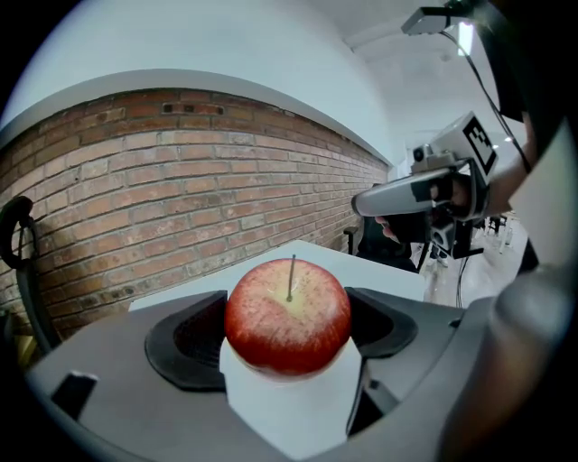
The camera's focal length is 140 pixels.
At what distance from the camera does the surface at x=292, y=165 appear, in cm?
Roughly 65.8cm.
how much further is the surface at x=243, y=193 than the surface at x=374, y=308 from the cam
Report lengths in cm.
Approximately 45.3cm.
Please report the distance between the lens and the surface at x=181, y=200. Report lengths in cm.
Looks like 37.6cm.
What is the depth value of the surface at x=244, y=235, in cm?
54.9cm, roughly.
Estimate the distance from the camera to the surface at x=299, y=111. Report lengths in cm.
The depth is 54.5cm.
